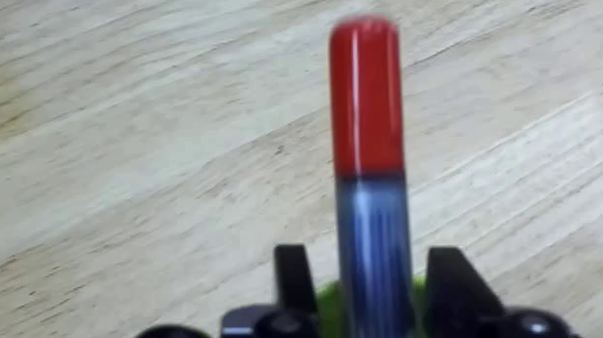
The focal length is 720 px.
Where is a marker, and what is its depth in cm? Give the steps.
Pixel: (372, 205)
Edge pixels: (338, 234), (408, 230)
Size in pixels = √((408 − 338)² + (234 − 230)²) = 70 px
True size ≈ 1.6 cm
Distance = focal length × true size ÷ size in pixels = 720 × 1.6 ÷ 70 = 16.5 cm
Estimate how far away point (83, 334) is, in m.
0.276
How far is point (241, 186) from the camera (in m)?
0.305
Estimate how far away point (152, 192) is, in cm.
30.2
